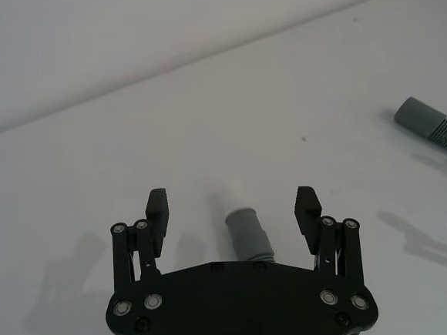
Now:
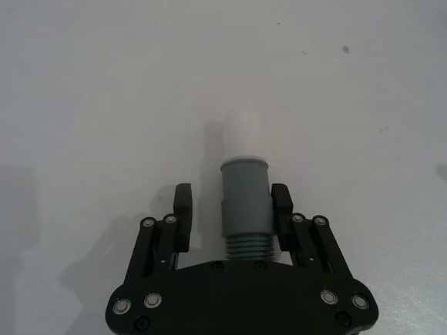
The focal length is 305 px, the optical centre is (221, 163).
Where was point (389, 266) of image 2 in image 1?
hidden
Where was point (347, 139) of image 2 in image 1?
hidden
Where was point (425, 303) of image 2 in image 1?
hidden
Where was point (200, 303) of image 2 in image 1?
on the gripper
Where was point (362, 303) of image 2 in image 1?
on the gripper
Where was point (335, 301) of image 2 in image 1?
on the gripper
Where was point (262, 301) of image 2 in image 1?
on the gripper
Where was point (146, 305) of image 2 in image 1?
on the gripper
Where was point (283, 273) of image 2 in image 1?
on the gripper
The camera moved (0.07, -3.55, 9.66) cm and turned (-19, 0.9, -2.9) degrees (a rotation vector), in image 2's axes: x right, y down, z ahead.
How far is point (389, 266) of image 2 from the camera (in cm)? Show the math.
Same point in image 1: hidden, so can't triangulate
Depth by eye ≈ 15.6 cm
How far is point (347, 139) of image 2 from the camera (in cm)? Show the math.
Same point in image 1: hidden, so can't triangulate
Depth by eye ≈ 17.6 cm
